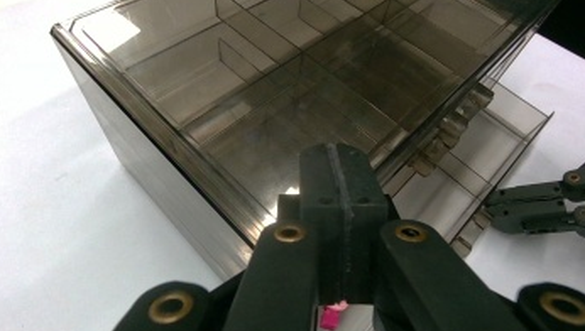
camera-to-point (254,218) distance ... 10.8 centimeters.
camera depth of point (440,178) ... 24.8 centimeters.
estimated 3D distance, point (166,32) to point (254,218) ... 12.0 centimeters.
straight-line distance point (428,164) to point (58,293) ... 19.9 centimeters.
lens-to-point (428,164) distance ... 18.7 centimeters.
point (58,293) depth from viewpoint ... 18.7 centimeters.
